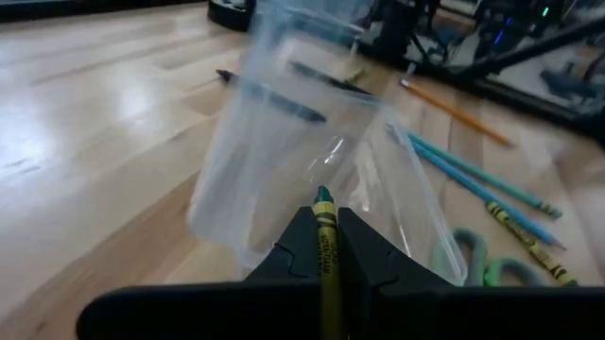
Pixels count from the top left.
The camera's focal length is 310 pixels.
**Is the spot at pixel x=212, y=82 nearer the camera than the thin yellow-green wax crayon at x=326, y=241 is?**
No

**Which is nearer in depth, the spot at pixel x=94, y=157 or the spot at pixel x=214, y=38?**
spot at pixel x=94, y=157

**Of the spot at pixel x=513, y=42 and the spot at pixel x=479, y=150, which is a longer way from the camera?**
spot at pixel x=513, y=42

